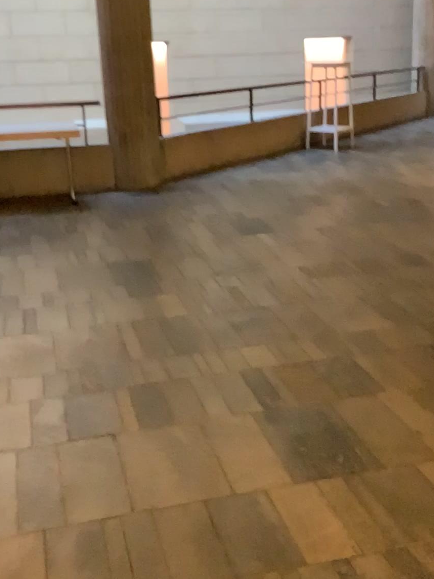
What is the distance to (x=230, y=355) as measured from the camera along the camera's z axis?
13.3ft

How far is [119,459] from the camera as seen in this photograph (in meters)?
3.14

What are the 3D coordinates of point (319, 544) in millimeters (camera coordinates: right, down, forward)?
(318, 789, 2573)

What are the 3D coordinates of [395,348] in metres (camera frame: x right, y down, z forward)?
(0.89, 0.29, 4.04)

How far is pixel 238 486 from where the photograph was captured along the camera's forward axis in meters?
2.93

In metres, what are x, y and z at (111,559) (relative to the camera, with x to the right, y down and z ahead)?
(-0.32, 0.82, 2.56)

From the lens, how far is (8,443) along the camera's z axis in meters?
3.30

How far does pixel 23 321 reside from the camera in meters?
4.63

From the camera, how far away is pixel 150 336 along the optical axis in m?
4.34

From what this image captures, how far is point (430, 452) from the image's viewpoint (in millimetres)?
3060

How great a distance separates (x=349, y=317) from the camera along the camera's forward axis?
14.7 ft

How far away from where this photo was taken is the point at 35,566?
254 cm
